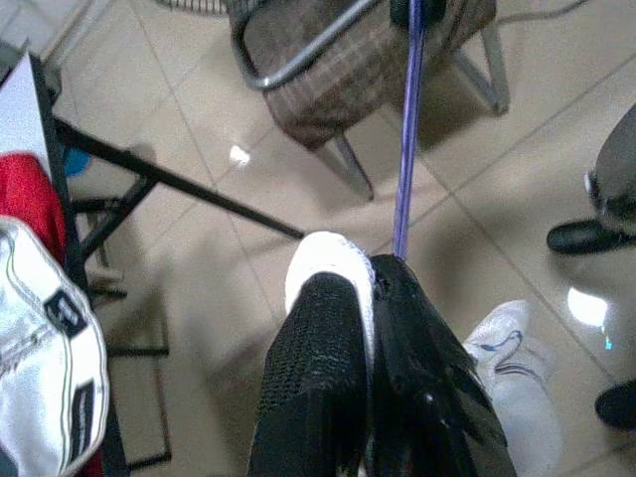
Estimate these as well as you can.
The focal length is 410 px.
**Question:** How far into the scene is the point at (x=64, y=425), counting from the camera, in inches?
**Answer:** 11.6in from the camera.

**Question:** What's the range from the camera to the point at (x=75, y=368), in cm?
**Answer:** I'd say 32.1cm.

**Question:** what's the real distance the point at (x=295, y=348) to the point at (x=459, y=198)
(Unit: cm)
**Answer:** Best guess: 94.6cm.

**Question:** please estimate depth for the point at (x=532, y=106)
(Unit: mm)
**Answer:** 908mm or so.

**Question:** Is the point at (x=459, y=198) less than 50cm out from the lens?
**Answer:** no

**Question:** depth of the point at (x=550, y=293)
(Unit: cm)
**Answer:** Its depth is about 79.6cm.

